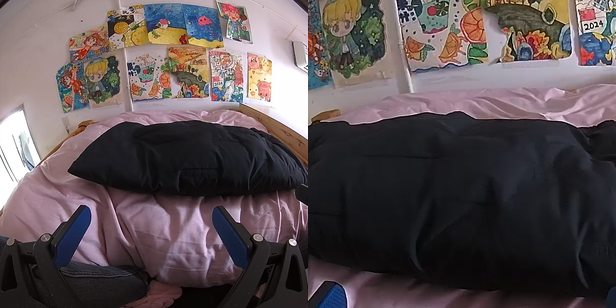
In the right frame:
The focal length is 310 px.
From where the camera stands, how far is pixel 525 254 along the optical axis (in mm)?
192

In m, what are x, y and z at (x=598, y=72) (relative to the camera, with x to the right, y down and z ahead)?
(0.413, -0.261, 0.872)

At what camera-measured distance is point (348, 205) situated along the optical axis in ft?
0.753

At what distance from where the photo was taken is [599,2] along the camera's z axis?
2.571ft

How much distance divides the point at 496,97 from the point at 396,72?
14.51 inches

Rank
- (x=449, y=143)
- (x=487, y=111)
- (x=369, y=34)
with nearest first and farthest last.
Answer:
(x=449, y=143) → (x=487, y=111) → (x=369, y=34)

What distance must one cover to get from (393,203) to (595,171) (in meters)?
0.163

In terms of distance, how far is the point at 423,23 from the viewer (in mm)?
921

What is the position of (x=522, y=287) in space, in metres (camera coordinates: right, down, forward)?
(0.042, 0.092, 0.201)

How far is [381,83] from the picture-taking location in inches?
40.78

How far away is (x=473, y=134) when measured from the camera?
0.959 ft

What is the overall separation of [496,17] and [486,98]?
26.0 centimetres

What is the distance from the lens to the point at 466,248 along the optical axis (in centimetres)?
20.4

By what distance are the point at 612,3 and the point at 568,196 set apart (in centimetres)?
82.8

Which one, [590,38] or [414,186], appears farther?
[590,38]

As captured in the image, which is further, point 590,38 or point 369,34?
point 369,34

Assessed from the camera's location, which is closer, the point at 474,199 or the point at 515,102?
the point at 474,199

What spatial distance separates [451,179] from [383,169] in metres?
0.061

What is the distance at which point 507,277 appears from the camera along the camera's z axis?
0.656 ft

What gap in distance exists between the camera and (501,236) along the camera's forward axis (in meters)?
0.198

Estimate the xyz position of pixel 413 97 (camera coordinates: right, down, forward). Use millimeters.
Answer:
(-144, -168, 904)

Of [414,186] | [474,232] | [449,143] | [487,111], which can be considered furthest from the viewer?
[487,111]

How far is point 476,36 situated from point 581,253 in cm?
84.3
